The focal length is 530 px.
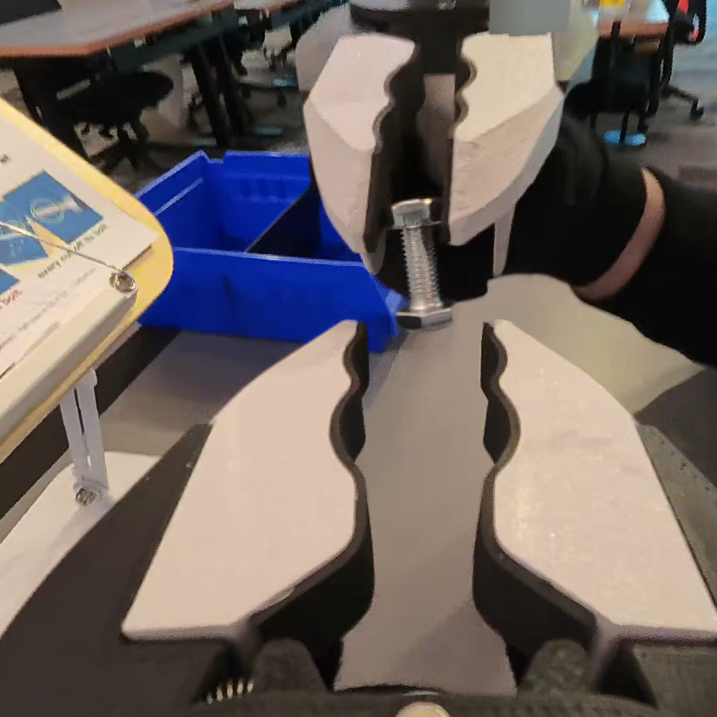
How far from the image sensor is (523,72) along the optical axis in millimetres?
137

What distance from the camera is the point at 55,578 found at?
7.2 cm

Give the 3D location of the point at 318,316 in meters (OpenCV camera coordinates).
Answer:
(-0.031, -0.036, 0.474)

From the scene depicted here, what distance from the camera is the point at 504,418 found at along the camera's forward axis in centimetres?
9.3

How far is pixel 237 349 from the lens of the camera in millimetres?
525

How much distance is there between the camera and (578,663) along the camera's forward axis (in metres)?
0.054

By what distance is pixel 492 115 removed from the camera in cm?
12.4

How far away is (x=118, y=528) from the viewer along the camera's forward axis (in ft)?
0.255

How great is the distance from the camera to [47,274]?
0.285 m

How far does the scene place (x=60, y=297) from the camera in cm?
27.8

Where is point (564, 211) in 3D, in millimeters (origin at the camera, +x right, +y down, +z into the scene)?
(99, -69, 241)
